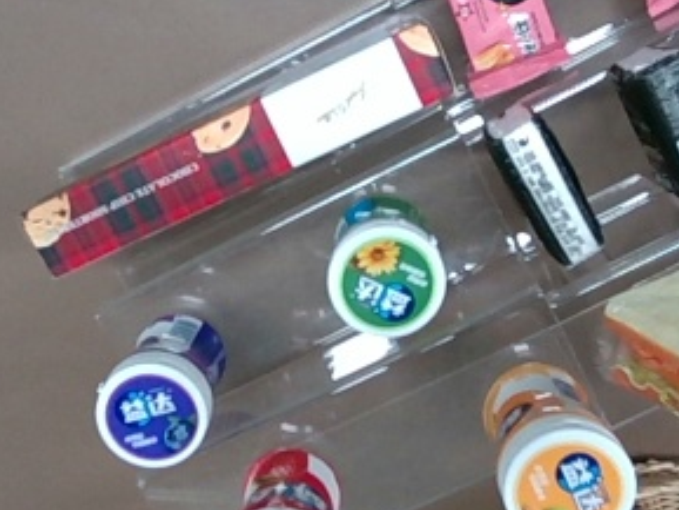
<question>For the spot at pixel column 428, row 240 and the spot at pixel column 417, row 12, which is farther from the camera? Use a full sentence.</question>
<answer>Between the spot at pixel column 428, row 240 and the spot at pixel column 417, row 12, the one lying at greater depth is the spot at pixel column 417, row 12.</answer>
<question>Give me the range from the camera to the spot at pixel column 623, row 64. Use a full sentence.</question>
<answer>Measured from the camera, the spot at pixel column 623, row 64 is 45.4 cm away.</answer>
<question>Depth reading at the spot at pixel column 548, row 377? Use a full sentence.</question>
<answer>The spot at pixel column 548, row 377 sits 43.6 cm from the camera.</answer>
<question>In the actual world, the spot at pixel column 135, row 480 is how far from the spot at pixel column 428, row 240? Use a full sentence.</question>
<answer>The estimated distance from the spot at pixel column 428, row 240 to the spot at pixel column 135, row 480 is 32.4 cm.</answer>
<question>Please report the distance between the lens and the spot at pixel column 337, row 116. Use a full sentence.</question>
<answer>Relative to the camera, the spot at pixel column 337, row 116 sits at a depth of 45.9 cm.</answer>
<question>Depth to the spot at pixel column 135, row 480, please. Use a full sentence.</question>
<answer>The z-distance from the camera to the spot at pixel column 135, row 480 is 63.2 cm.</answer>
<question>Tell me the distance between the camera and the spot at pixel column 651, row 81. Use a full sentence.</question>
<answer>The spot at pixel column 651, row 81 appears at a camera distance of 42.0 cm.</answer>
